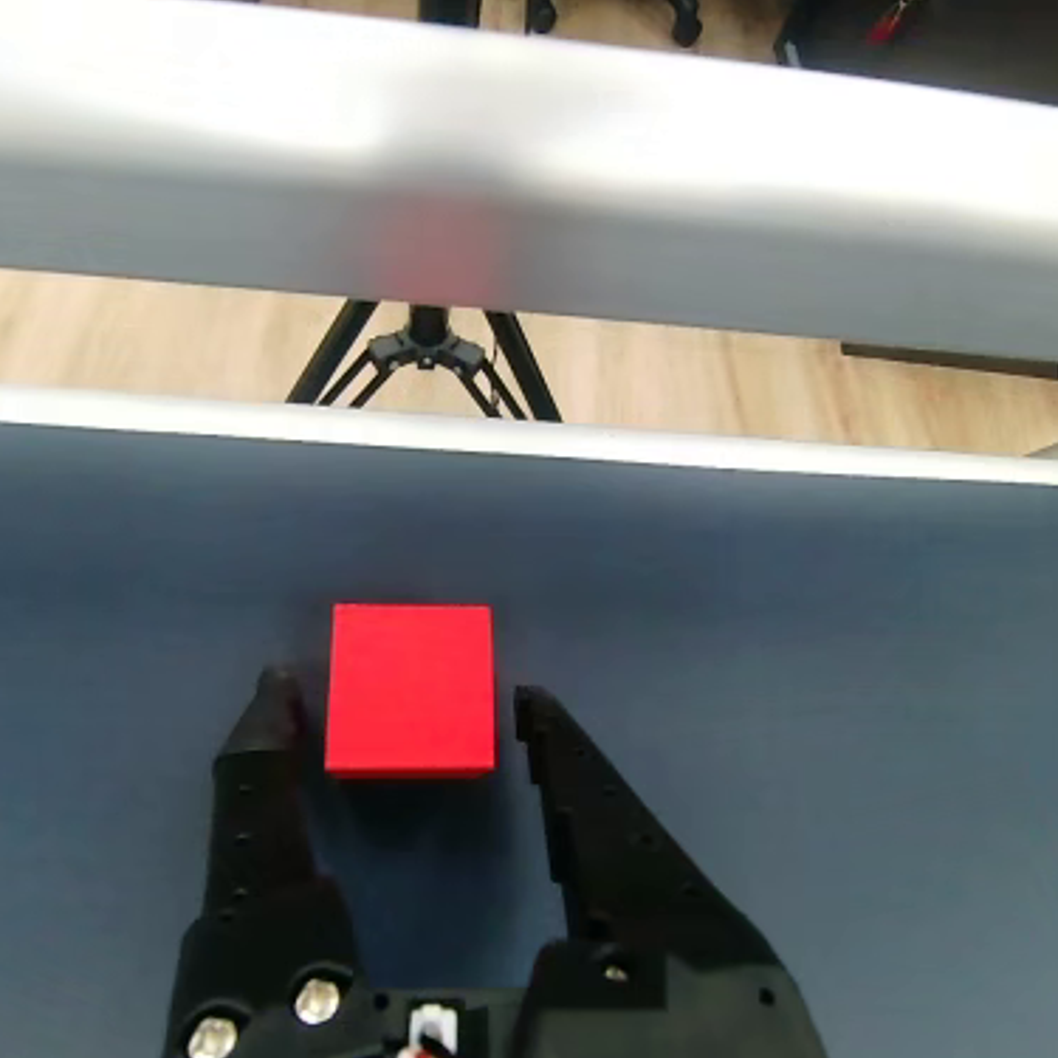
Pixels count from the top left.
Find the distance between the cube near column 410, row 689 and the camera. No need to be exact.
~5in

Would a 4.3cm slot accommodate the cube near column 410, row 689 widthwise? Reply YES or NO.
YES

